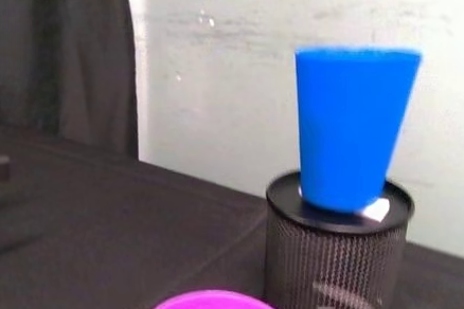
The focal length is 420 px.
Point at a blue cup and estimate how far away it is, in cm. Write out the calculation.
Location: (353, 90)
Edges: (299, 130), (398, 130)
Size in the image = 398 - 299 = 99 px
Physical size ≈ 5.0 cm
Depth = focal length × physical size / size in the image = 420 × 5.0 / 99 = 21.2 cm
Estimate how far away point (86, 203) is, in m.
0.47
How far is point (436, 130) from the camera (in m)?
0.62
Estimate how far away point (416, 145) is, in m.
0.64
